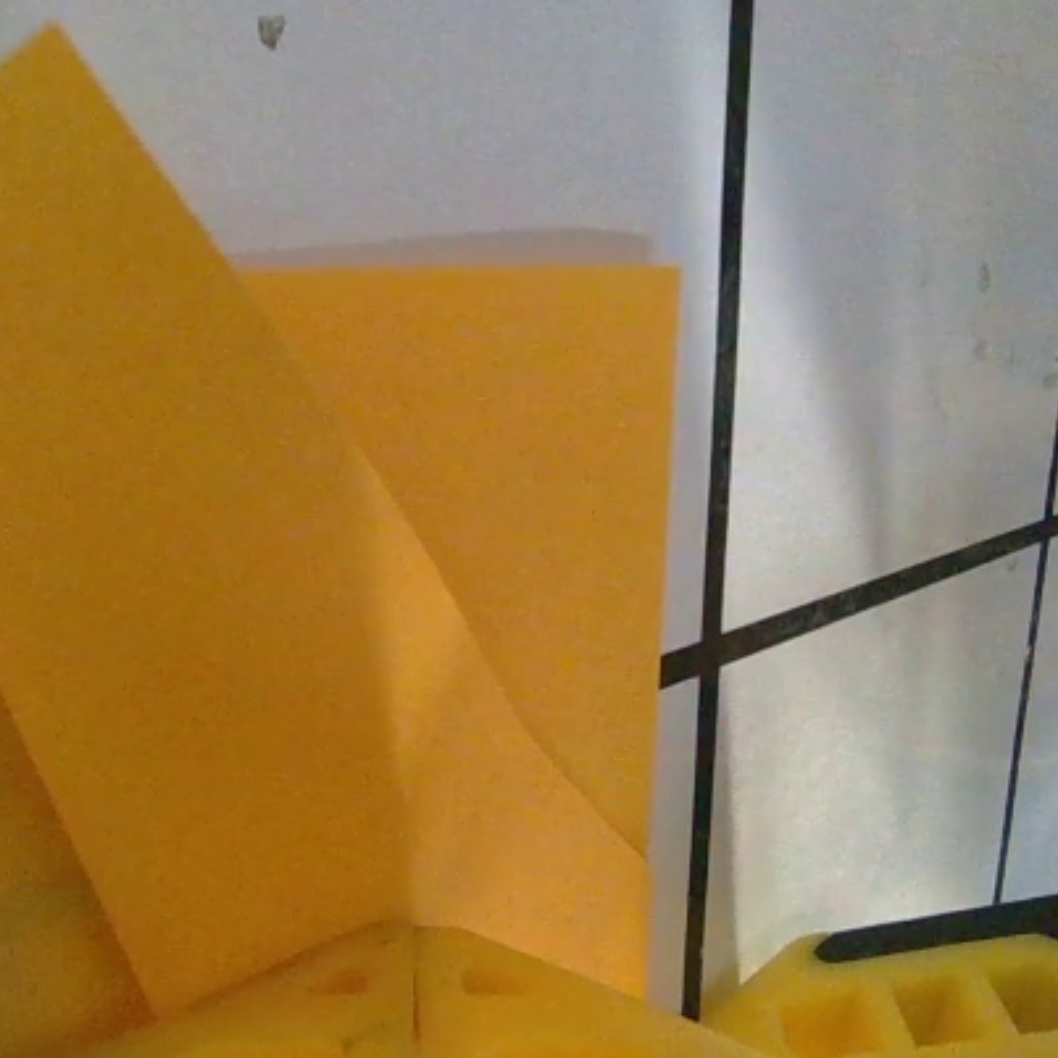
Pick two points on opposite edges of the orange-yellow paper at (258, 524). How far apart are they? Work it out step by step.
Physical size ≈ 7.2 cm
Opposite edges: (28, 48), (451, 922)
Apparent size = sqrt((451 - 28)^2 + (922 - 48)^2) = 971 px
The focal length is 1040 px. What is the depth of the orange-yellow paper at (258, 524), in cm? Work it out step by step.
Distance = focal length * physical size / apparent size = 1040 * 7.2 / 971 = 7.7 cm
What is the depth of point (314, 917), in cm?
8.1
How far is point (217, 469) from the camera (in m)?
0.068
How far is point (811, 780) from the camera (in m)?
0.138
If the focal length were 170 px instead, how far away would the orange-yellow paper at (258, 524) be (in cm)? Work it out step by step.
Distance = focal length * physical size / apparent size = 170 * 7.2 / 971 = 1.3 cm
